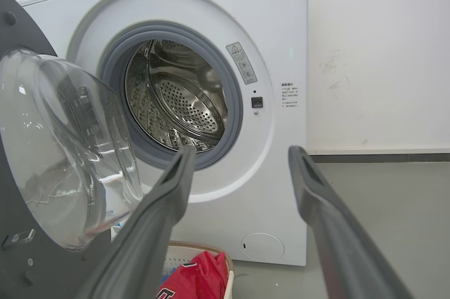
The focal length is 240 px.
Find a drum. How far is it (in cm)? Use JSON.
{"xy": [177, 99], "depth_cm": 91.7}
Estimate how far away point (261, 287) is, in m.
0.631
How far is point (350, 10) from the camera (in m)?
0.872
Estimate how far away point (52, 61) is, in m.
0.309
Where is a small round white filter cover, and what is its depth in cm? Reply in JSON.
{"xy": [262, 246], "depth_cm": 63.6}
